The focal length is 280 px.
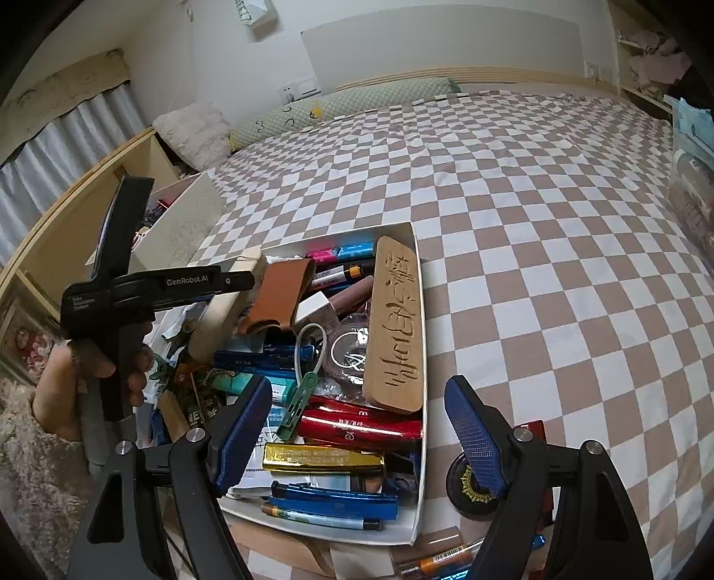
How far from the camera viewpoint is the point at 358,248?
0.918 feet

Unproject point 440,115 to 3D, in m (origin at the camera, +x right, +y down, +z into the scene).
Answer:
(0.221, -0.528, 0.601)

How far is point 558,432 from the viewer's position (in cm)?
14.1

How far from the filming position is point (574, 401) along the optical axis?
0.491 ft

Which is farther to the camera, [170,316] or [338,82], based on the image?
[338,82]

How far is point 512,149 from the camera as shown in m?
0.395

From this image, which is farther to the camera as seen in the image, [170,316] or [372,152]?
[372,152]

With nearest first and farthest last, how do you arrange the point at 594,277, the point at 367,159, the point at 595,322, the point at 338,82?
the point at 595,322, the point at 594,277, the point at 367,159, the point at 338,82

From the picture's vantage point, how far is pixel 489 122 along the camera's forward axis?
499 millimetres

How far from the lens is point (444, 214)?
1.072ft

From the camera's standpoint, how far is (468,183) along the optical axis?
35.7 centimetres

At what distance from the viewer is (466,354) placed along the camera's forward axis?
208 mm

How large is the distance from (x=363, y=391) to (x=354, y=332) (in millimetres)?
55

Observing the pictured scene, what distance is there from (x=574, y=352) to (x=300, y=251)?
0.962 ft

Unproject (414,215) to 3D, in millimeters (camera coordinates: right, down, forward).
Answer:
(71, -119, 341)

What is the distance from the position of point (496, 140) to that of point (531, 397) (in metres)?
0.503

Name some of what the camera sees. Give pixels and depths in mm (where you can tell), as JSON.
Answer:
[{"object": "battery", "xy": [437, 565]}, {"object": "board", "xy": [215, 318], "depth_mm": 238}, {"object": "carved wooden plaque", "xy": [395, 321], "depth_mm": 200}, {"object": "brown leather case", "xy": [277, 294], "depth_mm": 234}, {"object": "black round tin", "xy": [472, 486]}]

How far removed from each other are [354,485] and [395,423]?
0.164 ft
